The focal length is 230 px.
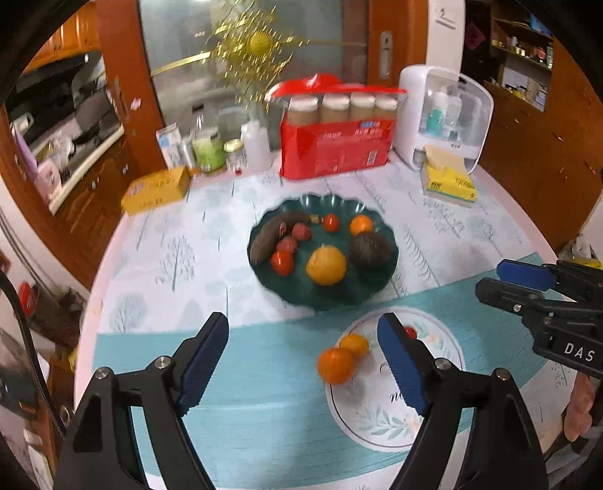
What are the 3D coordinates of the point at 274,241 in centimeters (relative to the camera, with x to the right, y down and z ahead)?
(-4.0, -2.1, 35.9)

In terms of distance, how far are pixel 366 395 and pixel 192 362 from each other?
247 millimetres

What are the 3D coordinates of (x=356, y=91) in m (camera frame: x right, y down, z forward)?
(0.118, -0.343, 0.387)

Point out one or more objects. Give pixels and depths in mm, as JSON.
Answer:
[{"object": "white plate", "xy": [361, 422], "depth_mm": 219}]

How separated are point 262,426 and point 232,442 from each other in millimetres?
46

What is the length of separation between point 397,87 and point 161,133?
703 millimetres

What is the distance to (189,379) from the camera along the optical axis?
6.7cm

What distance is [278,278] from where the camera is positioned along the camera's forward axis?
0.341 metres

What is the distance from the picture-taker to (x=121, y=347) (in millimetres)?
278

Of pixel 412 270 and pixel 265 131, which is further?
pixel 265 131

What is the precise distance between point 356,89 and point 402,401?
0.549 m

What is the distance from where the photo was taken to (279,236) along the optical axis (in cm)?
36.9

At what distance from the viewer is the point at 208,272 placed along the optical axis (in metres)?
0.369

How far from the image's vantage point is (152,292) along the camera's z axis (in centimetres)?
34.5

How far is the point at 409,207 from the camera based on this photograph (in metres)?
0.452

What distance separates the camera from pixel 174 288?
0.349 m

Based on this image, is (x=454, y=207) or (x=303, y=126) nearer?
(x=303, y=126)

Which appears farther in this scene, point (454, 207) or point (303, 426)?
point (454, 207)
